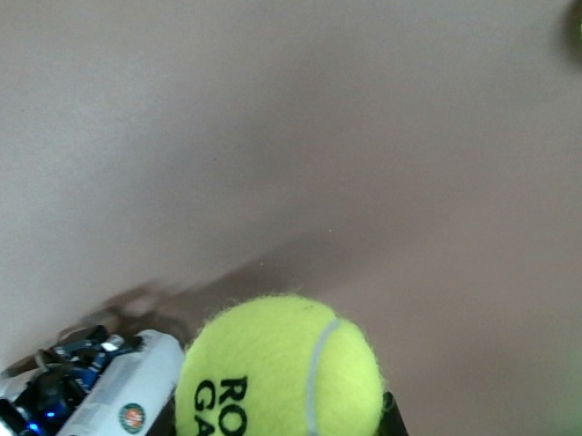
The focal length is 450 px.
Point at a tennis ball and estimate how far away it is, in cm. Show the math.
Position in the image: (279, 391)
Opposite edges: (176, 409), (381, 409)
Size in the image = 381 - 176 = 205 px
True size ~ 5.9 cm
Depth = focal length * true size / size in the image = 450 * 5.9 / 205 = 13.0 cm
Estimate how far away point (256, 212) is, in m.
0.464
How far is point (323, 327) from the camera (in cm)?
13.3
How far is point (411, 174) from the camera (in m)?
0.429
